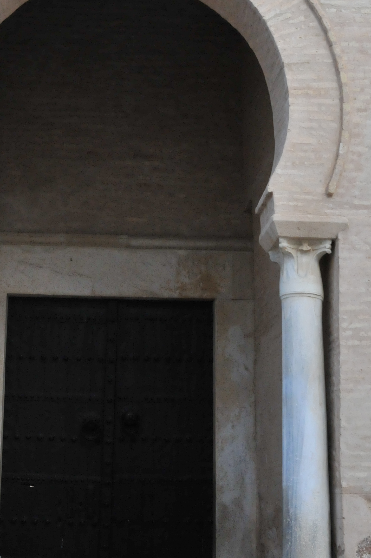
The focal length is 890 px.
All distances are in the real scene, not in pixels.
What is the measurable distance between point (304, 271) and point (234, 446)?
2549 millimetres

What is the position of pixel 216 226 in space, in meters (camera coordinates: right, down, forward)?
(0.27, -0.46, 7.79)

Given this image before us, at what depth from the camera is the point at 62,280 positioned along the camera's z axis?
753 cm

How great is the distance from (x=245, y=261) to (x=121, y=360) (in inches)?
54.0

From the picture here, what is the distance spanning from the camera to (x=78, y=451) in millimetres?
7319

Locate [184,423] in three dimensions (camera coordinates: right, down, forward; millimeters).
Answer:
(-11, 1217, 7474)

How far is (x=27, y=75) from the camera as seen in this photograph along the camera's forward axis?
7.85 meters

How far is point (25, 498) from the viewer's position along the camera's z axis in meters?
7.21

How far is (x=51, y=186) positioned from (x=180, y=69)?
1594 mm

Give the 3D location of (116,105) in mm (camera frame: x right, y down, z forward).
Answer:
(-614, -1542, 7874)

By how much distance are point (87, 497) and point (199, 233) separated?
2434 millimetres

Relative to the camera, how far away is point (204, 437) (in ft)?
24.4

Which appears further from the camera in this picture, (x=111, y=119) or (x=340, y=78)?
(x=111, y=119)

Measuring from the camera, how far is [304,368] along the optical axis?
203 inches

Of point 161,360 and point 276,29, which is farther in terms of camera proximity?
point 161,360

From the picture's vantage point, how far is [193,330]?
7675 millimetres

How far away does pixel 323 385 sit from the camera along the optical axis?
5.17 m

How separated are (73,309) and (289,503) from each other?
316 centimetres

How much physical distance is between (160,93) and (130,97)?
27 cm

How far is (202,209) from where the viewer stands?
7800 mm
